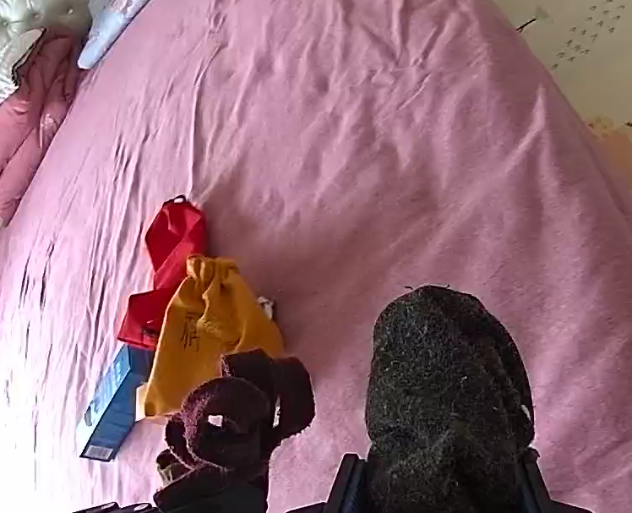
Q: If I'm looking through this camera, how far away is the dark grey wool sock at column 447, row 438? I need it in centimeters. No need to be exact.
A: 10 cm
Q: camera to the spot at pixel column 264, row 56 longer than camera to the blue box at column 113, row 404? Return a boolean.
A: True
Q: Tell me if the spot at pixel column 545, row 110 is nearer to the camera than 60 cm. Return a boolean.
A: True
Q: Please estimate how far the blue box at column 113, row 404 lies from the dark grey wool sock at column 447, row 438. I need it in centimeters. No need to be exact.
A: 53 cm
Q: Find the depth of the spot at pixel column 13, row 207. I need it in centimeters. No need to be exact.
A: 181 cm
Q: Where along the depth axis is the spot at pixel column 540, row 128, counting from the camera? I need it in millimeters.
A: 335 mm
